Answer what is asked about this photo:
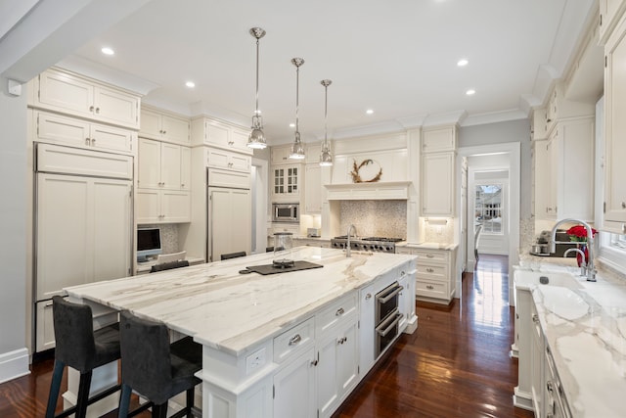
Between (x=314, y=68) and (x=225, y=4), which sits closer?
(x=225, y=4)

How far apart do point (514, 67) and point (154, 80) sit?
3945 mm

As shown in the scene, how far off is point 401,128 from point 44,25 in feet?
14.9

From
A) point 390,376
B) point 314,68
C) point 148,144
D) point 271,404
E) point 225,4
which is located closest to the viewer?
point 271,404

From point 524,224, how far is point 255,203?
4.83 meters

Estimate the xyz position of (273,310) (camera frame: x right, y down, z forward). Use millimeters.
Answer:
(-214, 550, 1679)

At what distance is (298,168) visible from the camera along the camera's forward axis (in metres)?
6.25

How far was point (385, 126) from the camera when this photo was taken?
210 inches

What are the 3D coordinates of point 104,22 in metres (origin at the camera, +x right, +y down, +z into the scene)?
(-1.27, -1.14, 1.89)

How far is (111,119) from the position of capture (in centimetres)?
338

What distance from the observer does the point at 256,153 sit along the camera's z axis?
249 inches

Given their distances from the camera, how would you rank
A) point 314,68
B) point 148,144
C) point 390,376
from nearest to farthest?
1. point 390,376
2. point 314,68
3. point 148,144

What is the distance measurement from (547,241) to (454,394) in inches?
86.9

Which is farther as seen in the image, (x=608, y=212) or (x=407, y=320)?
(x=407, y=320)

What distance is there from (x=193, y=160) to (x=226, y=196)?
2.35 ft

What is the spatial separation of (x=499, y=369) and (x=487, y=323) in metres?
1.23

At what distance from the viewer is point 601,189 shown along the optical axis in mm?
3004

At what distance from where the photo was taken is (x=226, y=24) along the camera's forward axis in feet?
8.21

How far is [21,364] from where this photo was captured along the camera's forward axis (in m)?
2.66

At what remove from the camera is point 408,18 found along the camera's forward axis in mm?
2408

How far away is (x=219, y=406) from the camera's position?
4.30ft

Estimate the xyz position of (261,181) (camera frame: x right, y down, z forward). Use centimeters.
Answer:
(-108, -58, 653)

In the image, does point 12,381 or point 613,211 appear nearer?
point 613,211
